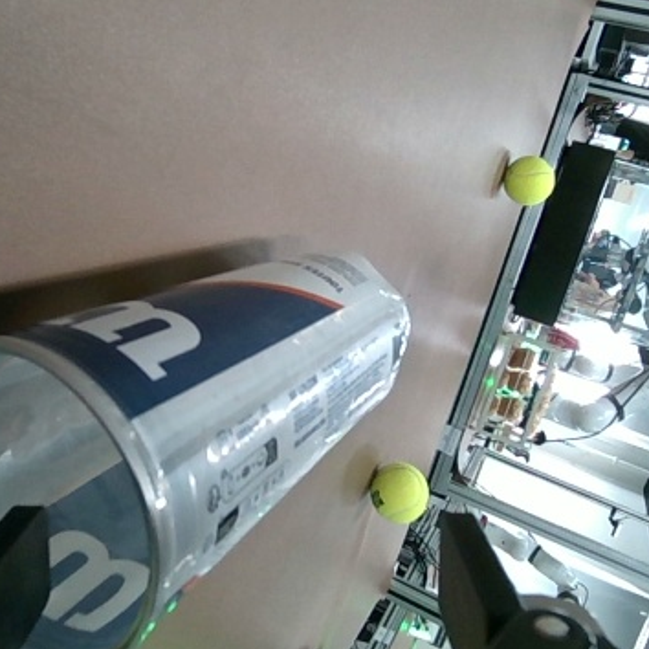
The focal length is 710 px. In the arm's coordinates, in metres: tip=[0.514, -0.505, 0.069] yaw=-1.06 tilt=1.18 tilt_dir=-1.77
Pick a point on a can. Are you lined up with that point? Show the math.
Can: pixel (160, 417)
Going straight down, the gripper lands at: (117, 490)
Error right in the image ≈ 0.000 m
Error up in the image ≈ 0.041 m
Image right, in the arm's axes = (cos(yaw), sin(yaw)) = (cos(-1.06), sin(-1.06)) = (0.489, -0.872)
Image up, in the arm's axes = (-sin(yaw), cos(yaw)) = (0.872, 0.489)
Move = error right × image right + error up × image up = 0.000 × (0.489, -0.872) + 0.041 × (0.872, 0.489) = (0.036, 0.020) m
New position = tip + move = (0.514, -0.505) + (0.036, 0.020) = (0.550, -0.485) m
Length of the move = √(0.036² + 0.020²) = 0.041 m
Lined up (within 0.02 m)? 0.041 ≥ 0.02, so no
